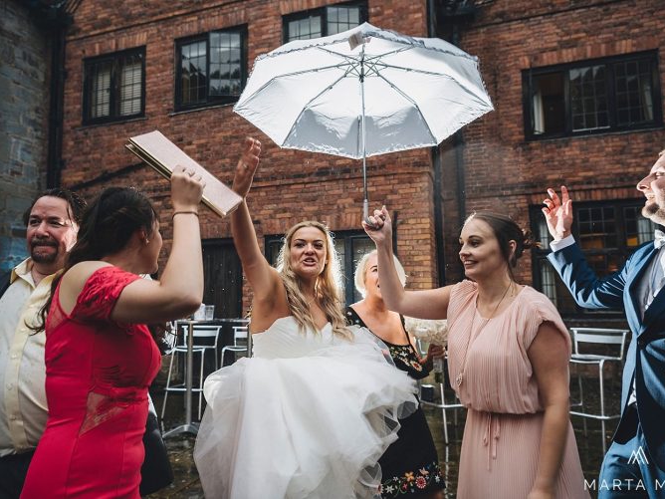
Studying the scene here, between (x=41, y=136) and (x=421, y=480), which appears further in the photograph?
(x=41, y=136)

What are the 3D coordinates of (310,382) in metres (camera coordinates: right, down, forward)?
(-0.09, 0.55, 1.94)

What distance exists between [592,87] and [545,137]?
1.29 meters

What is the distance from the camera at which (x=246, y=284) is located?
826 cm

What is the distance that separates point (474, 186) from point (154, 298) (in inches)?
324

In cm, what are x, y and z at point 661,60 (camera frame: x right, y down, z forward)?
(569, -327, 828)

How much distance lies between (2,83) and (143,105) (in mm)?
2558

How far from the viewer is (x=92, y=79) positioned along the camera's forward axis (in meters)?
9.81

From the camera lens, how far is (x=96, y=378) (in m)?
1.38

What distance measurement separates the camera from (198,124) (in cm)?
876

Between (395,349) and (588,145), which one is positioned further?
(588,145)

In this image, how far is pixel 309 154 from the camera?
818 centimetres

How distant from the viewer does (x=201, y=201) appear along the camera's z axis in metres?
1.47

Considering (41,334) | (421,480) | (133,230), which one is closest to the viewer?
(133,230)

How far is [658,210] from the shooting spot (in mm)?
2150

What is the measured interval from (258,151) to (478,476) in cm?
154

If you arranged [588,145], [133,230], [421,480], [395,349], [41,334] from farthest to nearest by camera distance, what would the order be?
[588,145], [395,349], [421,480], [41,334], [133,230]

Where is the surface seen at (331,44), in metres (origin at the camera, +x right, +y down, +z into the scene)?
(-0.01, -1.24, 2.85)

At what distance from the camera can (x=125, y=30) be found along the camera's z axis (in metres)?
9.45

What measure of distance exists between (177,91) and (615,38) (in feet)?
26.4

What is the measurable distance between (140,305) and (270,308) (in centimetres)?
104

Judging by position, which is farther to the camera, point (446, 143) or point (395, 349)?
point (446, 143)

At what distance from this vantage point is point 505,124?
349 inches
